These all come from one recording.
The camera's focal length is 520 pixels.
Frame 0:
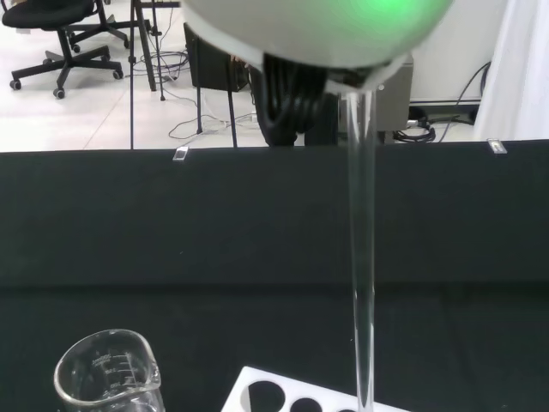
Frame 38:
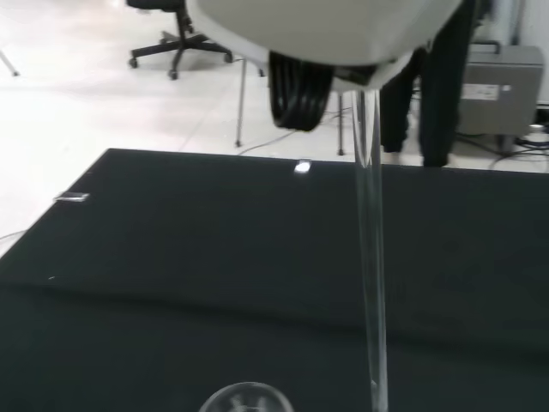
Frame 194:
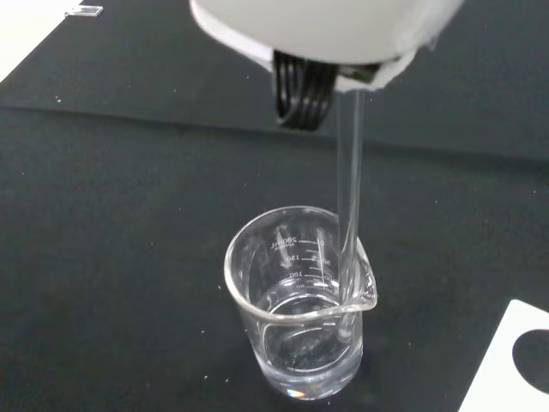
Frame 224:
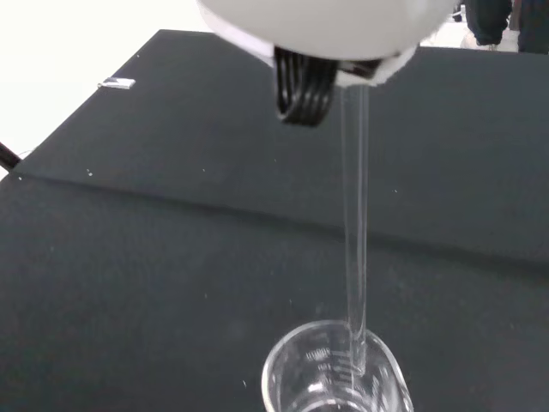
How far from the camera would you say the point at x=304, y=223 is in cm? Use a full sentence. Seen from the camera, the point at x=304, y=223 lies at a depth of 46.6 centimetres.
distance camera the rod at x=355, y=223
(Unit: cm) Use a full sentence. In camera coordinates, the rod at x=355, y=223 has a depth of 46.1 centimetres.
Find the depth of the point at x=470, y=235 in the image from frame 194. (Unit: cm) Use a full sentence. Seen from the camera, the point at x=470, y=235 in the image from frame 194 lies at a depth of 36.7 centimetres.
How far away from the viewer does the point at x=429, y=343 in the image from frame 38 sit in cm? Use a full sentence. The point at x=429, y=343 in the image from frame 38 is at a depth of 52.9 centimetres.
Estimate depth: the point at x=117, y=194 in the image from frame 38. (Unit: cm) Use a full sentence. From the lens, the point at x=117, y=194 in the image from frame 38 is about 78.6 centimetres away.
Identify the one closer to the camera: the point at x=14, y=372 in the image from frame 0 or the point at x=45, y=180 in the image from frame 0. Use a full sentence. Of the two, the point at x=14, y=372 in the image from frame 0 and the point at x=45, y=180 in the image from frame 0, the one nearest the camera is the point at x=14, y=372 in the image from frame 0.
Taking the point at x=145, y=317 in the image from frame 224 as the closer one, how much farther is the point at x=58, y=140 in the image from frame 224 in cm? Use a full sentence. How much farther the point at x=58, y=140 in the image from frame 224 is than the point at x=145, y=317 in the image from frame 224 from the camera: 18.3 centimetres.
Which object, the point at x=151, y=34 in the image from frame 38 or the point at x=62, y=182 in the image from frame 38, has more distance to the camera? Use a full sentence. Checking the point at x=151, y=34 in the image from frame 38 against the point at x=62, y=182 in the image from frame 38, the farther from the camera turns out to be the point at x=151, y=34 in the image from frame 38.
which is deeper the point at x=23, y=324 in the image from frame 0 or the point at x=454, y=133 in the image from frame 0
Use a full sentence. Between the point at x=454, y=133 in the image from frame 0 and the point at x=23, y=324 in the image from frame 0, the one that lies farther from the camera is the point at x=454, y=133 in the image from frame 0.
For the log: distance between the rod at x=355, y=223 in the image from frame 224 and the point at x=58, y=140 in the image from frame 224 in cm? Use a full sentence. Between the rod at x=355, y=223 in the image from frame 224 and the point at x=58, y=140 in the image from frame 224, the distance is 35.1 centimetres.
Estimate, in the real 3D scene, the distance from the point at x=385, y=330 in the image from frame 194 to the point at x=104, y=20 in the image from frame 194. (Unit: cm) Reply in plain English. Straight-line distance, the point at x=385, y=330 in the image from frame 194 to the point at x=104, y=20 in the image from frame 194: 50.3 centimetres.
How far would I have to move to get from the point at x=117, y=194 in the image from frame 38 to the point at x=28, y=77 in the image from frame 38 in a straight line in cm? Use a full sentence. A straight line from the point at x=117, y=194 in the image from frame 38 to the point at x=28, y=77 in the image from frame 38 would be 289.2 centimetres long.
